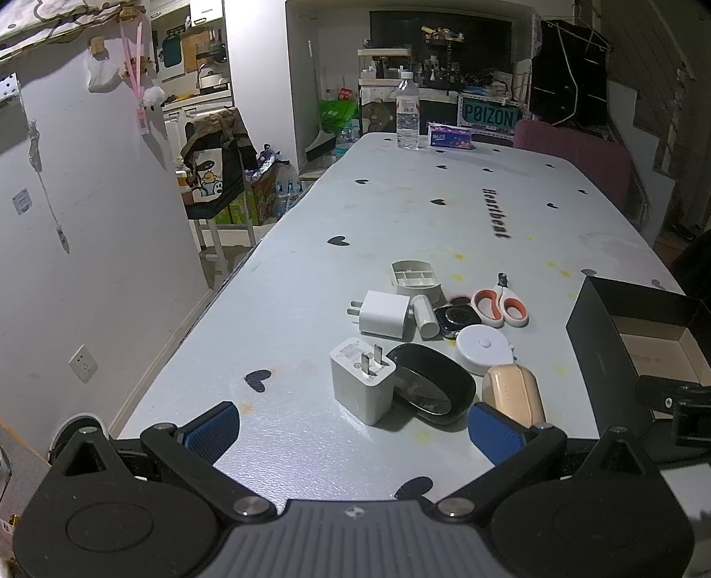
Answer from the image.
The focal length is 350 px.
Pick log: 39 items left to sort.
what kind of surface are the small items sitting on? A long, glossy white tabletop
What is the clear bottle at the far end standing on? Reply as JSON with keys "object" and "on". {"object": "clear bottle", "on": "white table"}
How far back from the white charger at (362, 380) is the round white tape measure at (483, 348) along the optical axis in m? ~0.065 m
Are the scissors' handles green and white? No, they're orange and white.
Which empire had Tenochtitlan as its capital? The Aztec Empire
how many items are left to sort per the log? 39 items
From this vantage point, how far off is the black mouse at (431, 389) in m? ~0.238 m
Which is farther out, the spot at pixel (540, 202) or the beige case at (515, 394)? The spot at pixel (540, 202)
